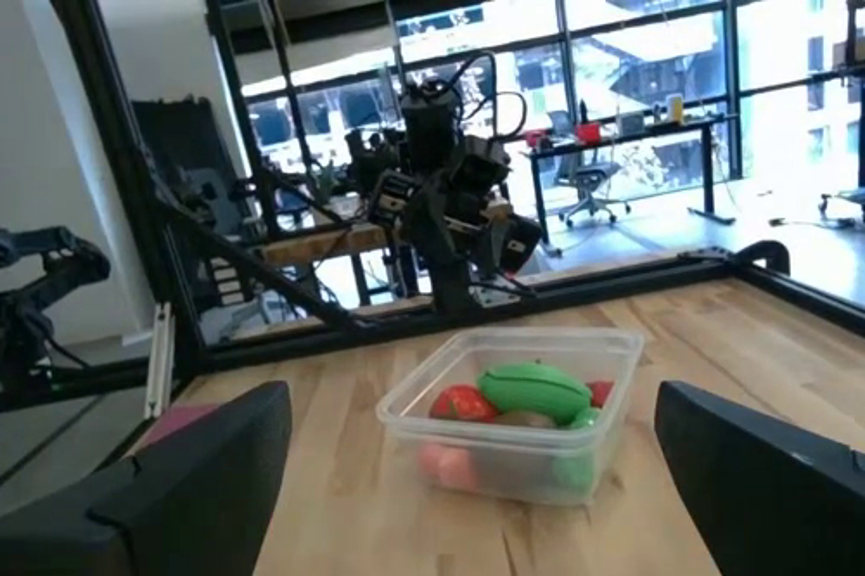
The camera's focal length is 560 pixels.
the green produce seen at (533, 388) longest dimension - 0.08 meters
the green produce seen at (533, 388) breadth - 0.04 meters
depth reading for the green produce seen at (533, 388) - 0.43 meters
